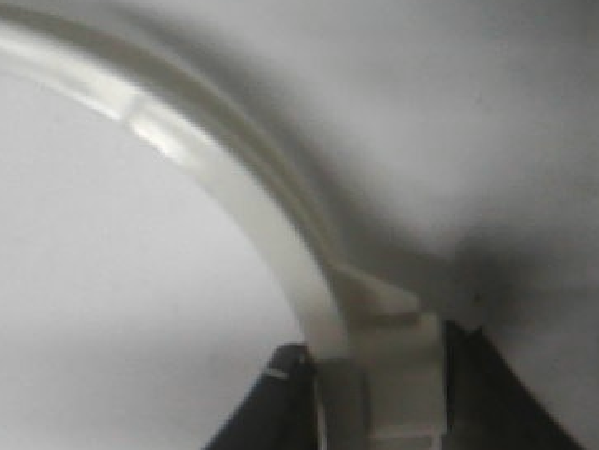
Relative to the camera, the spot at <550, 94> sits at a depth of 0.118 m.
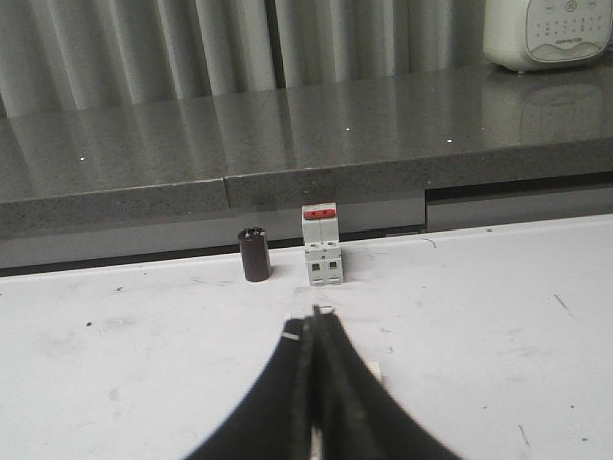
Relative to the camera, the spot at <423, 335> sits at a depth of 0.417 m.
